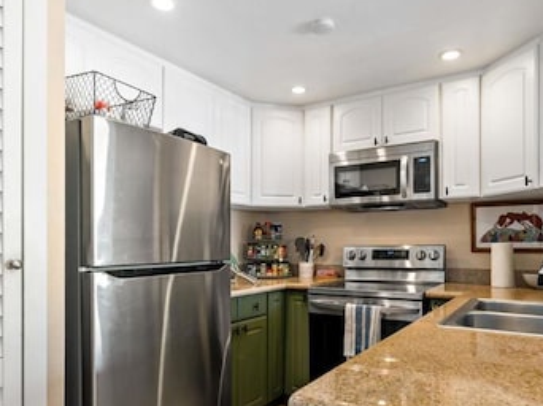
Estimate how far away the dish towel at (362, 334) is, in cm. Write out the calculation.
Endpoints: (349, 302), (349, 358)
True span ≈ 33.8 cm
Apparent span = 358 - 302 = 56 px
Focal length ≈ 430 px
Distance from the camera = focal length * true span / apparent span = 430 * 33.8 / 56 = 259.5 cm
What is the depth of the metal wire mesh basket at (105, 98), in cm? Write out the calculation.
Endpoints: (64, 89), (156, 102)
True span ≈ 41.6 cm
Apparent span = sqrt((156 - 64)^2 + (102 - 89)^2) = 93 px
Distance from the camera = focal length * true span / apparent span = 430 * 41.6 / 93 = 192.3 cm
